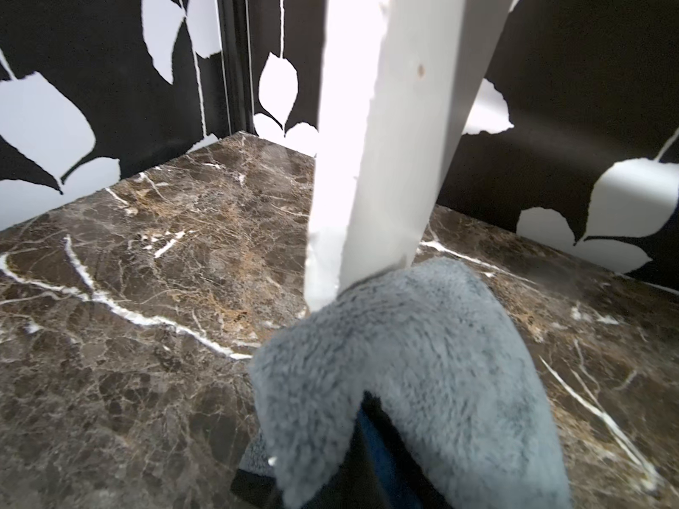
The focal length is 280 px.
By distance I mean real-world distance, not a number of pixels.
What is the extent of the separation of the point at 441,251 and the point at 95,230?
13.82 inches

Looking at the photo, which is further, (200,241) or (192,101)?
(192,101)

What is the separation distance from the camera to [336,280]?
8.9 cm

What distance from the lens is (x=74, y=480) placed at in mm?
141

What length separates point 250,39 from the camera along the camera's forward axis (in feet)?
1.390

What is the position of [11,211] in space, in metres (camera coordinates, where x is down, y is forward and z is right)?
(-0.041, 0.278, -0.337)

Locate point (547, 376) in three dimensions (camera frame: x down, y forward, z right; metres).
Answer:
(0.086, 0.225, 0.157)

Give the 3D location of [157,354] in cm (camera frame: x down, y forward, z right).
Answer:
(6.4, 19.2, -12.5)

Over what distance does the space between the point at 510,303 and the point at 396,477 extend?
0.832ft

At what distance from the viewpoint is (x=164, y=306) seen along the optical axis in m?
0.220

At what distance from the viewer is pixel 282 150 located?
43.9cm

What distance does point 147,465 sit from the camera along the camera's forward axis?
15.0cm

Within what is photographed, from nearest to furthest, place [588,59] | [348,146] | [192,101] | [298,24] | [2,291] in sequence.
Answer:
[348,146]
[2,291]
[588,59]
[298,24]
[192,101]

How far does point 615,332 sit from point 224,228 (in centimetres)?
37.8

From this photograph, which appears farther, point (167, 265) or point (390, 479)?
point (167, 265)

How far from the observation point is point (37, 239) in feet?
0.815

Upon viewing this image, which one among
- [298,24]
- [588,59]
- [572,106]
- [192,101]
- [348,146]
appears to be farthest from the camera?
[192,101]

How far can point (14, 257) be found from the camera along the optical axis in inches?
9.10

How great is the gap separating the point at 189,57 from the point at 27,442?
1.385ft

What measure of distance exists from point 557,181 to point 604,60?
11.4cm

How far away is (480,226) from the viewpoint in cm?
36.1

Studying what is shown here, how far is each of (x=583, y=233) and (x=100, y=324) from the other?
0.502 metres

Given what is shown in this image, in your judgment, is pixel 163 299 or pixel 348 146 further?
pixel 163 299
